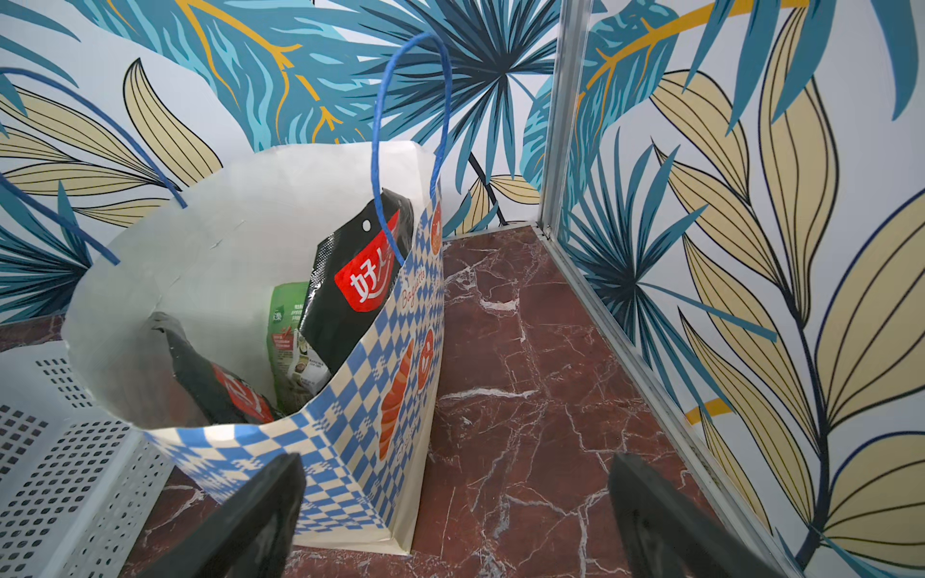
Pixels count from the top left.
Query: If the green packet @ (300, 370) and the dark packet @ (229, 402) were lined up directly in front of the lens without changing how far each is from it, which would be at least partly hidden, the dark packet @ (229, 402) or the green packet @ (300, 370)?
Result: The green packet.
Query: Of the dark packet @ (229, 402) and the green packet @ (300, 370), is the green packet @ (300, 370) the one that isn't nearer the camera?
Result: Yes.
Query: If the photo were mistakenly rotated 180 degrees and then flipped top-to-bottom, which side of centre would the bag @ (207, 256) be on, right or left?
Result: Right.
